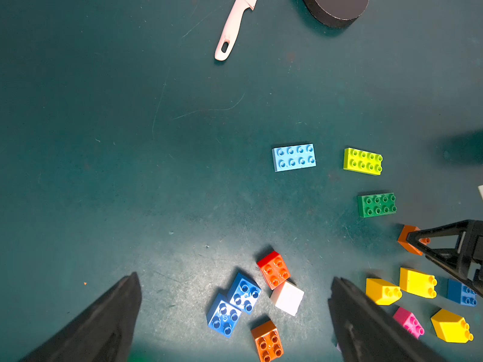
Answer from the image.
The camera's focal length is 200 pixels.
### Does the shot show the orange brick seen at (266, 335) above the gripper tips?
No.

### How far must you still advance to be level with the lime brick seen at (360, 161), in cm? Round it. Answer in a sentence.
Along where the gripper points, the separation between its tips and the lime brick seen at (360, 161) is 23 centimeters.

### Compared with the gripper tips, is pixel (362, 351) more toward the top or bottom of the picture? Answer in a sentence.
Pixel (362, 351) is closer to the bottom edge than the gripper tips.

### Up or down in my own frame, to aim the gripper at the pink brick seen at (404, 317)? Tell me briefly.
Move the gripper down.

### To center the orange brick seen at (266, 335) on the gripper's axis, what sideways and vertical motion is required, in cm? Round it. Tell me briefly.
Move the gripper 4 centimeters right and 20 centimeters down.

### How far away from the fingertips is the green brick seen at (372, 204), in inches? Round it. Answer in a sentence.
The gap from the gripper tips to the green brick seen at (372, 204) is around 12 inches.

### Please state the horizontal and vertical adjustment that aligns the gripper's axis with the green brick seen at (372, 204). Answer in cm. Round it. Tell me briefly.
The gripper should go 21 centimeters right and 9 centimeters down.

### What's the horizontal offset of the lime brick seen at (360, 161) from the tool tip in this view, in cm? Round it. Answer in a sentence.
The side offset from the fingertips to the lime brick seen at (360, 161) works out to 19 centimeters right.

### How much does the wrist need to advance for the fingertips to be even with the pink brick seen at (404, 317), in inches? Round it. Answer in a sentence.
Depth-wise, along the approach, the pink brick seen at (404, 317) lies in front of the fingers by 5 inches.

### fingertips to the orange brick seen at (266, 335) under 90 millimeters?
no

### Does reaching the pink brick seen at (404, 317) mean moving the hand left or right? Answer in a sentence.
Measured against the claw, the pink brick seen at (404, 317) lies right.

